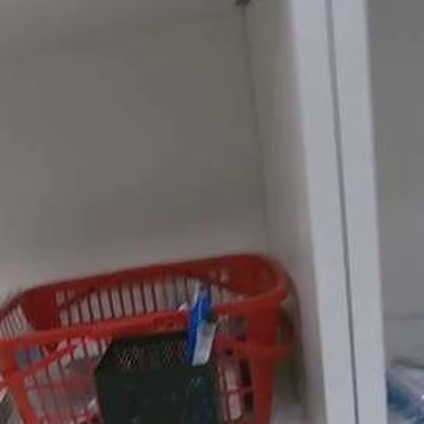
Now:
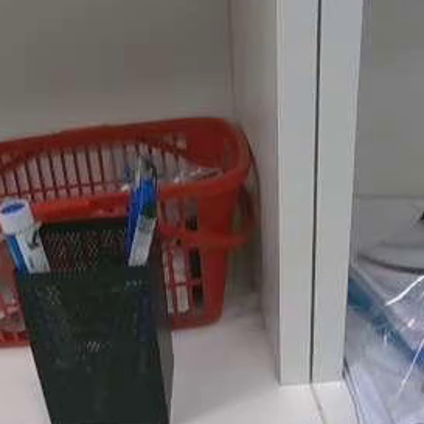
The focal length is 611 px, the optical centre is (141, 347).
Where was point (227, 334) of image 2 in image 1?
out of view
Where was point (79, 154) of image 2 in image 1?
[135, 289]
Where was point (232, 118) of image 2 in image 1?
[268, 256]
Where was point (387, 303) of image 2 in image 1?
[423, 397]
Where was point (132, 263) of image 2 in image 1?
[195, 363]
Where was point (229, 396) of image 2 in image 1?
out of view
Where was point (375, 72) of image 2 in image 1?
[389, 211]
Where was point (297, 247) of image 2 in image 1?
[337, 348]
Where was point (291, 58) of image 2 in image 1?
[319, 194]
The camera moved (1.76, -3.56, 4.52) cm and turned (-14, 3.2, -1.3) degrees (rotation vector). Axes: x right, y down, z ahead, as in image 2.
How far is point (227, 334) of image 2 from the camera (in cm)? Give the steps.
Same point in image 1: out of view, so can't triangulate
Estimated depth ≈ 44.3 cm
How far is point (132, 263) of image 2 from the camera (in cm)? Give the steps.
Same point in image 1: (195, 363)
Lens distortion: small
Without the rotation = (195, 363) rotated by (14, -3.2, 1.3) degrees = (163, 213)
Disparity in y = 213 − 263 = -50 px
Pixels from centre = 213 − 347 = -134 px
Depth = (focal length × move down − pixels from centre × move ahead) / disparity = (611 × (-3.56) − (-134) × 4.52) / (-50) = (-2175.16 − (-605.68)) / (-50) = -1569.48 / (-50) = 31.4 cm
